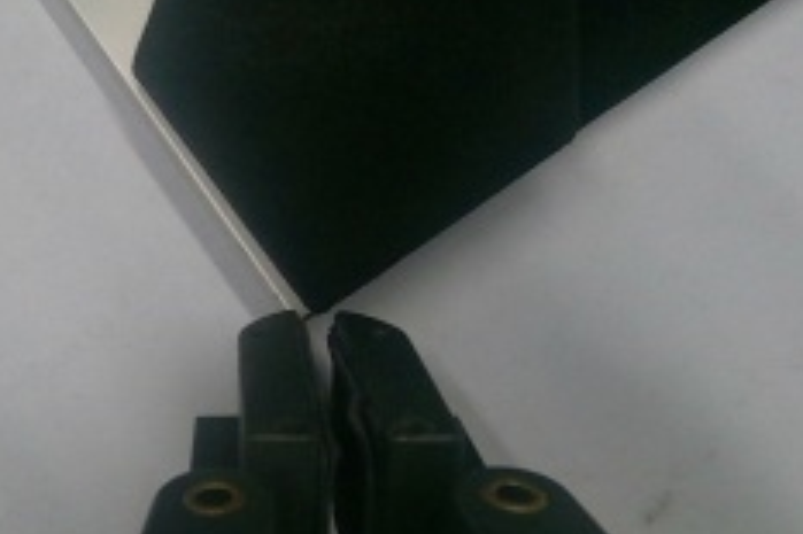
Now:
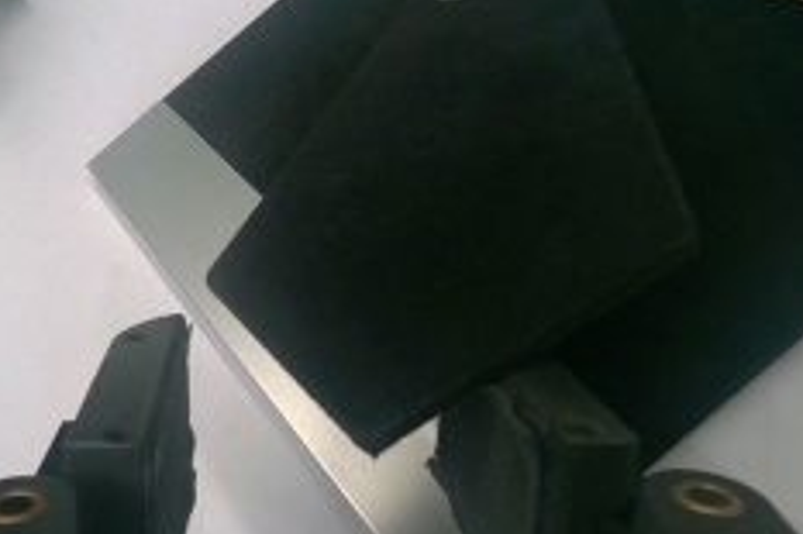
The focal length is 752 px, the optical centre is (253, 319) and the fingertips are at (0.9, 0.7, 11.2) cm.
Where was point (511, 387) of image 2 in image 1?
[531, 9]
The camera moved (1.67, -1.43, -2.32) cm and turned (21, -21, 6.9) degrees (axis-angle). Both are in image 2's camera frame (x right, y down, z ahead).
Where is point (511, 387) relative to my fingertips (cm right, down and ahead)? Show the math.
Same point in image 1: (531, 9)
Lens distortion: small
Corrected for the turn = (531, 9) rotated by (-21, 21, -6.9) degrees = (832, 218)
Shift in x = 832 − 511 = 321 px
Pixels from centre = 832 − 253 = 579 px
Depth = (focal length × move right − pixels from centre × move ahead) ÷ shift = (752 × 1.67 − 579 × (-2.32)) ÷ 321 = (1255.84 − (-1343.28)) ÷ 321 = 2599.12 ÷ 321 = 8.1 cm
Right of the camera = (x − centre x) × depth ÷ focal length = (511 − 253) × 8.1 ÷ 752 = 2.8 cm
Down from the camera = (y − centre y) × depth ÷ focal length = (387 − 319) × 8.1 ÷ 752 = 0.7 cm
From the fingertips = (right, down, depth) − fingertips = (2.8, 0.7, 8.1) − (0.9, 0.7, 11.2) = (1.9, 0.0, -3.1) cm
Would the fingertips close on that exact spot? maybe
